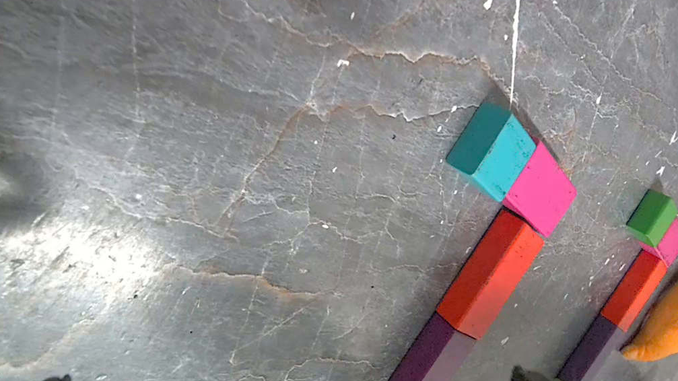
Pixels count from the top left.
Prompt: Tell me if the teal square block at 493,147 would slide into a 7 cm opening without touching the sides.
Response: Yes.

